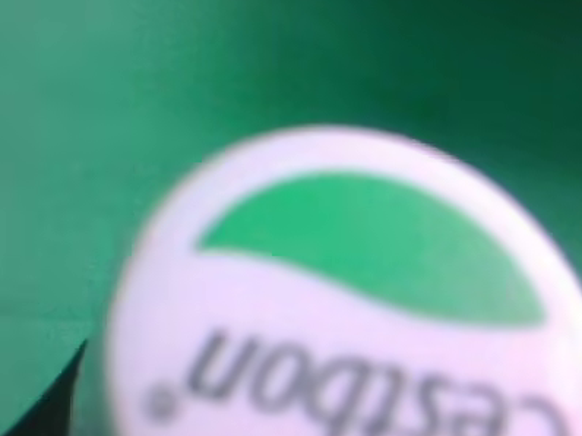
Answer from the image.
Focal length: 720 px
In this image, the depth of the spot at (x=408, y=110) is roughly twenty-seven centimetres.
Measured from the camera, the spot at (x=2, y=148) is twenty-five centimetres away.
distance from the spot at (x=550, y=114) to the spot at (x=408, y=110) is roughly five centimetres
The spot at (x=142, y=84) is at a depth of twenty-six centimetres.
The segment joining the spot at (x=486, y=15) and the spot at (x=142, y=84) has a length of fourteen centimetres.
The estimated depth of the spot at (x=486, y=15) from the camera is twenty-nine centimetres.
